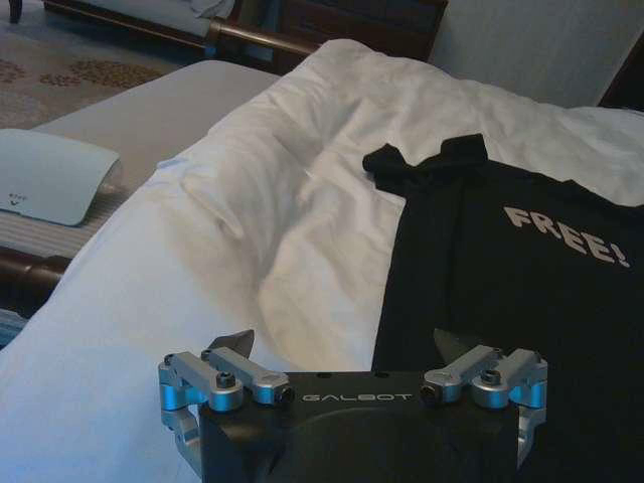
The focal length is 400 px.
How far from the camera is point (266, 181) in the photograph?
404mm

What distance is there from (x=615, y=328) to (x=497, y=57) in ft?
11.382

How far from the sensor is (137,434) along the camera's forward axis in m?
0.204

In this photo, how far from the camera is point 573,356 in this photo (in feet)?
1.170

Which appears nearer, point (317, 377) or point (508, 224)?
point (317, 377)

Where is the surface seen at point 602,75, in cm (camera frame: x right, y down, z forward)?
(226.6, -139.3, 321.2)

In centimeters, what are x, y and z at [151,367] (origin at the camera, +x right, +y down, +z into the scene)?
(-9.8, 6.8, 22.3)

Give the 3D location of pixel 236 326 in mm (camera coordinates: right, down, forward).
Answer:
(-56, 52, 257)

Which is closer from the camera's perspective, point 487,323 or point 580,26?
point 487,323

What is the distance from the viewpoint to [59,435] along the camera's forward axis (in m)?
0.199

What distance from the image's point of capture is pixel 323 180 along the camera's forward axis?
50.6cm

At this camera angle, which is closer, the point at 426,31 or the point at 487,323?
the point at 487,323

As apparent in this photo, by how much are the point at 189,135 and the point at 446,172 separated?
64.6 centimetres

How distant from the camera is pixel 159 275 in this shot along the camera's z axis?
0.882ft

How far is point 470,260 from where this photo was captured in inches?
16.88

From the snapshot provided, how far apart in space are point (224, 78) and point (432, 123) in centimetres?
86.2

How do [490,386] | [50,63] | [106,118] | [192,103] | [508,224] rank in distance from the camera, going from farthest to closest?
[50,63] → [192,103] → [106,118] → [508,224] → [490,386]

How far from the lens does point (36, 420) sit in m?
0.200

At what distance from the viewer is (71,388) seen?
0.693 ft

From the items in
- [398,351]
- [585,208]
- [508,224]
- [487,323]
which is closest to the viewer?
[398,351]

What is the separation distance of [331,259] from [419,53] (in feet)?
9.668

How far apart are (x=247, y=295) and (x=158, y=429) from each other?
0.349 ft

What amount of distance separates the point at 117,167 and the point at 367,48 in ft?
3.983
